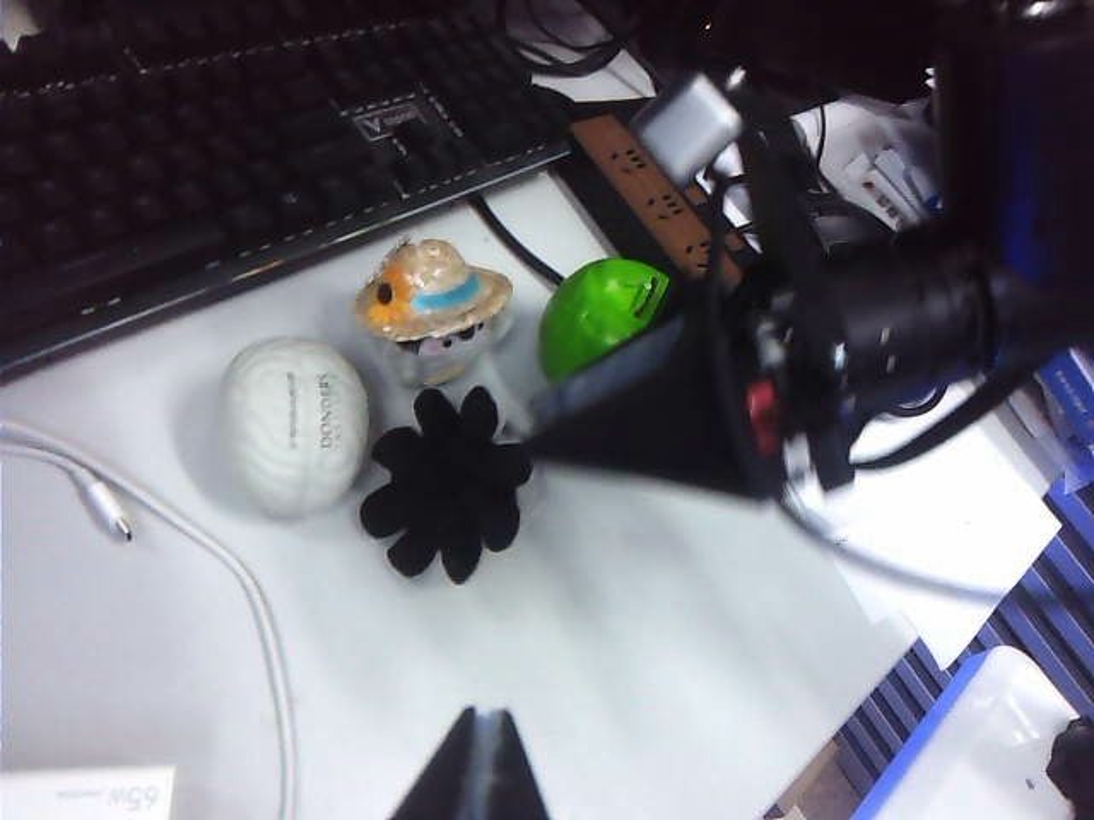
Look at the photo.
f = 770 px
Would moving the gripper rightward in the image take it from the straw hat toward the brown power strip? yes
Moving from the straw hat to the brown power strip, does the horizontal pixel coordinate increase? yes
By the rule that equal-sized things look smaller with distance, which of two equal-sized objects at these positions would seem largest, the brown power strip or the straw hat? the straw hat
